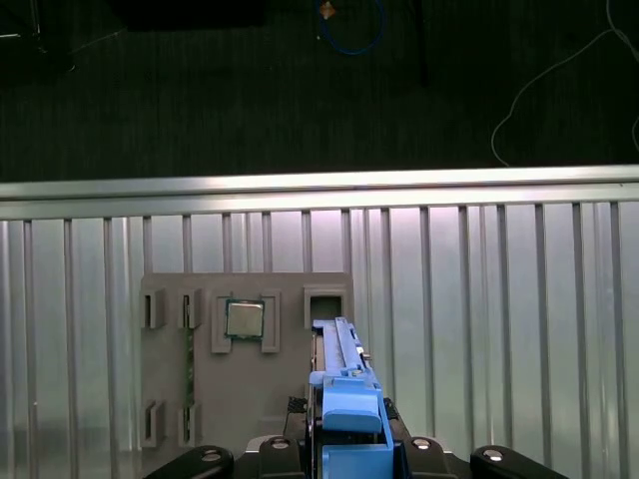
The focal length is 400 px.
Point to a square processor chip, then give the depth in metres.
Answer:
(245, 319), 0.372 metres

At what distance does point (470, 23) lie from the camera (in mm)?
1242

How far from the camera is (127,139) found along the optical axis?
46.86 inches

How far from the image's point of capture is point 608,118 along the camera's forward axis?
4.093ft

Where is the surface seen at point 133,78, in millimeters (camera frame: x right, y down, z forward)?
(-567, -504, 1190)

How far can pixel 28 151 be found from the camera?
1188 millimetres

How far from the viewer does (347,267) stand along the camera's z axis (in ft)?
1.30

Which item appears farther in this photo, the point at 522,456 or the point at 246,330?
the point at 246,330

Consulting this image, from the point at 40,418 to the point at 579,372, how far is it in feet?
1.78

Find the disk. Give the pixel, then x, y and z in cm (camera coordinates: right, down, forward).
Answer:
(344, 390), at (0.9, 5.0, 13.3)

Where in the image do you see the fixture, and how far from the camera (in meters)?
(251, 390), 0.383 meters

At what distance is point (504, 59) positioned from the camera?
4.080 feet

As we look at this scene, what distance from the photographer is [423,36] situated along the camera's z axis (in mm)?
1230

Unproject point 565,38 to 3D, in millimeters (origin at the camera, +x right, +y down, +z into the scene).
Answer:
(789, -660, 1253)

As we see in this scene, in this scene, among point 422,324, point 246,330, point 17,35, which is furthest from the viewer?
point 17,35

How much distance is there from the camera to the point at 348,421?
120mm

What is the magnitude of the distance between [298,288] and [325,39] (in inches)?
42.21

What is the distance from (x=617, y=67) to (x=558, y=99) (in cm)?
22.1

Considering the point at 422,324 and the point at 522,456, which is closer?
the point at 522,456

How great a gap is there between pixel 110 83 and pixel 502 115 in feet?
3.99
